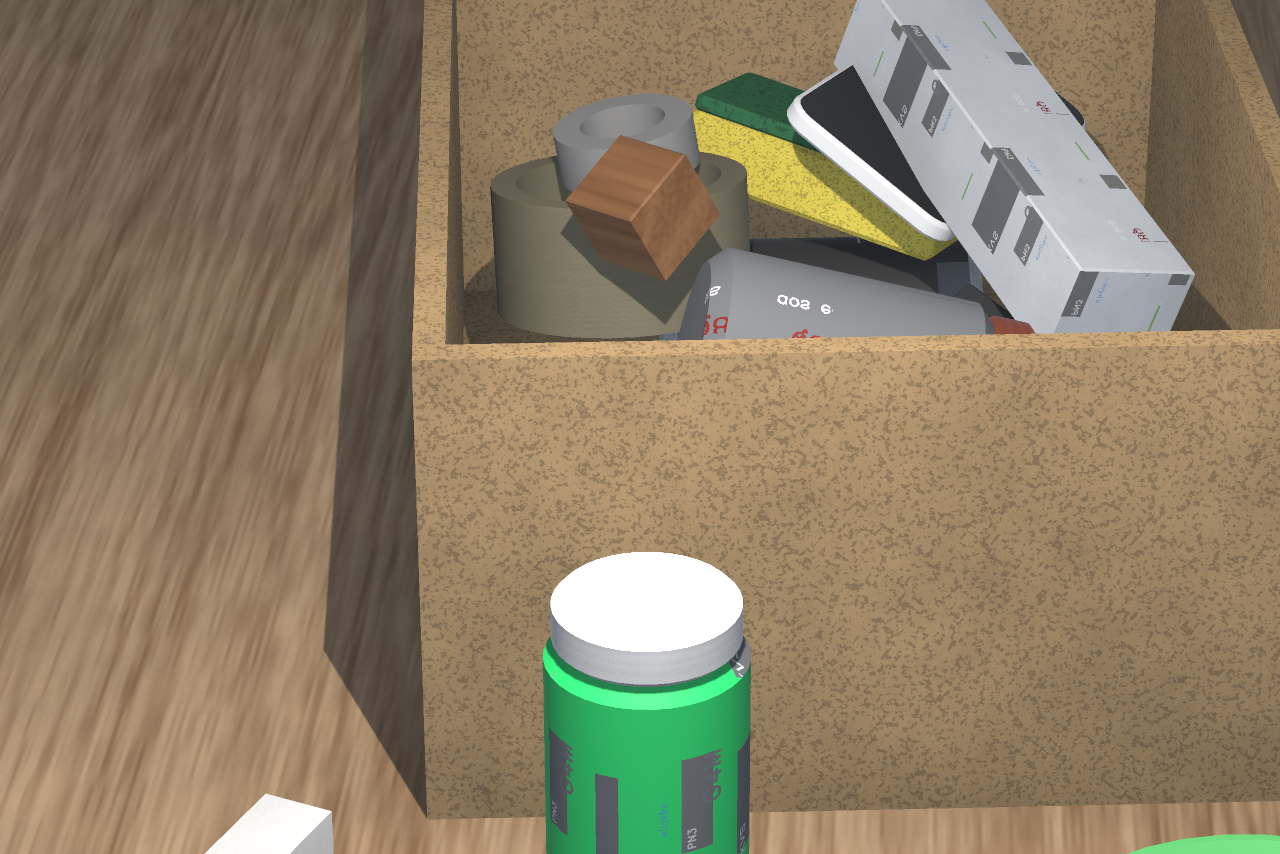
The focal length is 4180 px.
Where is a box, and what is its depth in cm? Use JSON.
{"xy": [1013, 170], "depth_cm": 146.7}
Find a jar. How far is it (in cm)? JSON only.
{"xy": [647, 709], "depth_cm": 120.6}
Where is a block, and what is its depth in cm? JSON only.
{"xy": [643, 207], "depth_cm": 144.4}
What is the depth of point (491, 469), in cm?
131.7
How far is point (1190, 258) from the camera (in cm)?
159.6
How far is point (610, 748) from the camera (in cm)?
121.5
